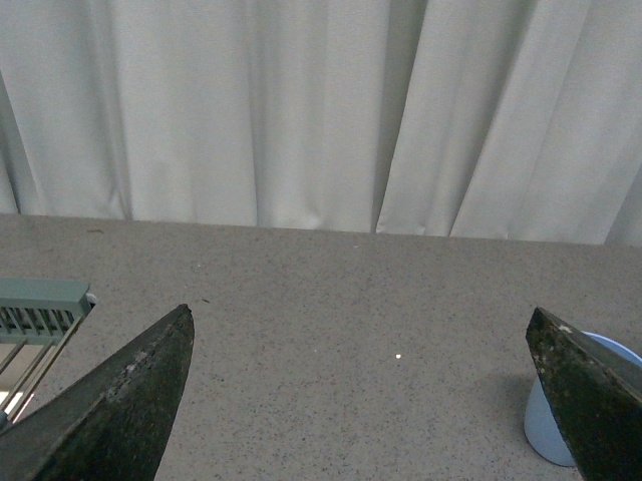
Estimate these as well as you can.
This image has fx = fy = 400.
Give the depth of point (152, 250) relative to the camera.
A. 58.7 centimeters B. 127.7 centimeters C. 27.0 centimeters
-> A.
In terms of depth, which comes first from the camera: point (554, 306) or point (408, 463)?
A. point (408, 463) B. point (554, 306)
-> A.
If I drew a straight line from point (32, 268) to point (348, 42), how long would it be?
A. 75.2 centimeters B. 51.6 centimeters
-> B.
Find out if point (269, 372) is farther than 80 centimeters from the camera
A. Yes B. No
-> B.
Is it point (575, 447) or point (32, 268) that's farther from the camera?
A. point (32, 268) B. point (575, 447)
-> A.
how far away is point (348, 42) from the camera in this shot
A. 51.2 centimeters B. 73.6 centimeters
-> A.
